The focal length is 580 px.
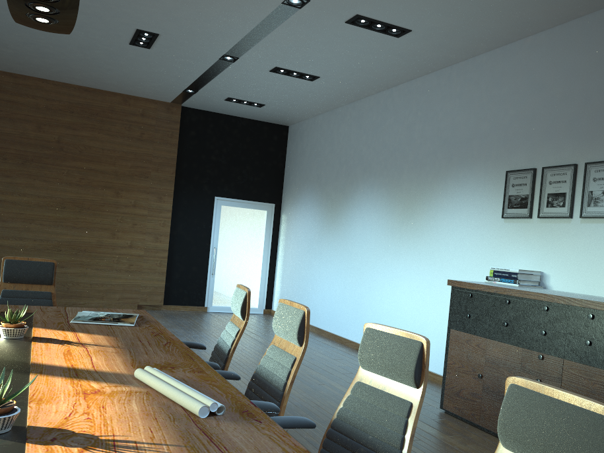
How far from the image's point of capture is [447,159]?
688cm

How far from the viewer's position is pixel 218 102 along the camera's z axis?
1011cm

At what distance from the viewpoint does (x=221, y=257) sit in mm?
11068

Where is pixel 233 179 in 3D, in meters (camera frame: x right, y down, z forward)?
(-1.29, -0.89, 11.12)

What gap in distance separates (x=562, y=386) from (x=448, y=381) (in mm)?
1295

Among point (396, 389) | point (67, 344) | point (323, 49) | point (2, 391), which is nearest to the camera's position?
point (2, 391)

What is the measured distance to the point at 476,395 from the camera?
4.96 metres

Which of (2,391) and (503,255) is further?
(503,255)

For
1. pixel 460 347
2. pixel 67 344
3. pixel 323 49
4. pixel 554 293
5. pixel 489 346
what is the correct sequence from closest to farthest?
1. pixel 67 344
2. pixel 554 293
3. pixel 489 346
4. pixel 460 347
5. pixel 323 49

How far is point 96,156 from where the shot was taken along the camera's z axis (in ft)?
32.9

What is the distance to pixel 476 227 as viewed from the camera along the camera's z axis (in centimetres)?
629

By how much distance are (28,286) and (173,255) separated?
6.00m

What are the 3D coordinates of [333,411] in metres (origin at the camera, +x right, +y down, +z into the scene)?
(0.27, 1.62, 5.04)

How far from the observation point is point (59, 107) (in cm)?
981

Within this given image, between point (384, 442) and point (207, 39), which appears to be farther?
point (207, 39)

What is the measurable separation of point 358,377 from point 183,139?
8.83 metres

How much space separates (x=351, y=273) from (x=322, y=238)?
1.20 m

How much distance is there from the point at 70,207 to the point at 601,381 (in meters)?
8.52

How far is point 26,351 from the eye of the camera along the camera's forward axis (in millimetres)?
2822

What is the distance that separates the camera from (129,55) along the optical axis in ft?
26.1

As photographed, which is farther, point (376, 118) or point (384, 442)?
point (376, 118)

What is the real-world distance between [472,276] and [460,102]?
80.1 inches

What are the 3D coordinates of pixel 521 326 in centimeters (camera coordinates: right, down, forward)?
(175, 79, 458)
